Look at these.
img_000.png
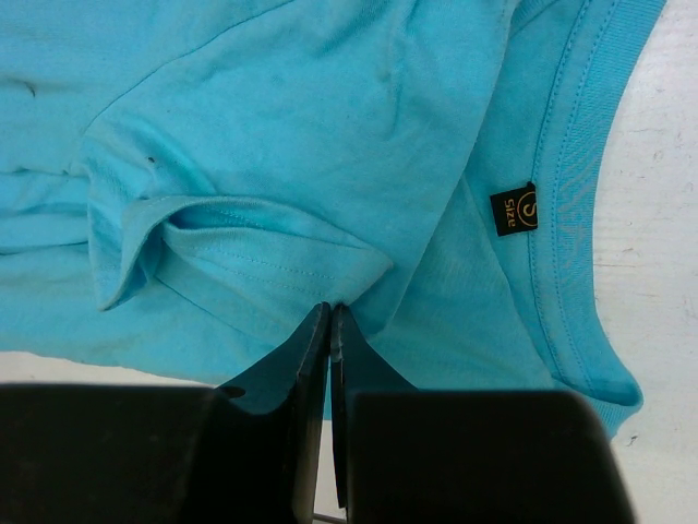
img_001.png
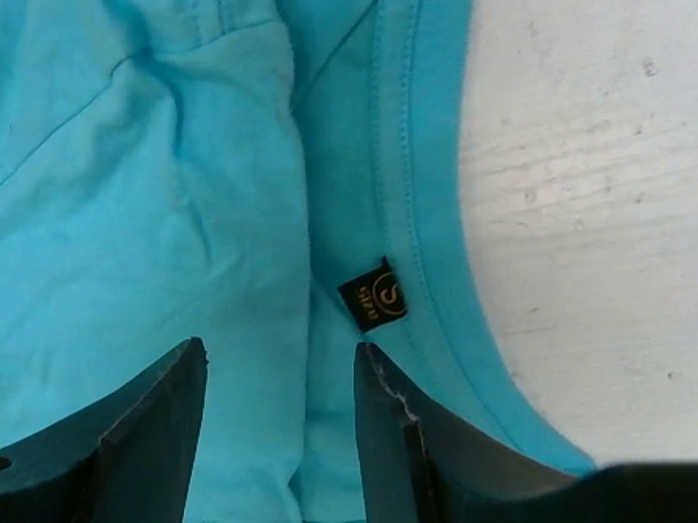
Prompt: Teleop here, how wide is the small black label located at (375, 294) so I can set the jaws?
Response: 1.6 cm

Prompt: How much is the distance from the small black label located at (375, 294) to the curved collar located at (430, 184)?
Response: 3.5 cm

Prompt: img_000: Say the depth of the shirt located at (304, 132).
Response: 16.3 cm

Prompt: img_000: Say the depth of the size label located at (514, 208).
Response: 15.8 cm

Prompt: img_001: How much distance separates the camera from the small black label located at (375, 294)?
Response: 17.8 cm

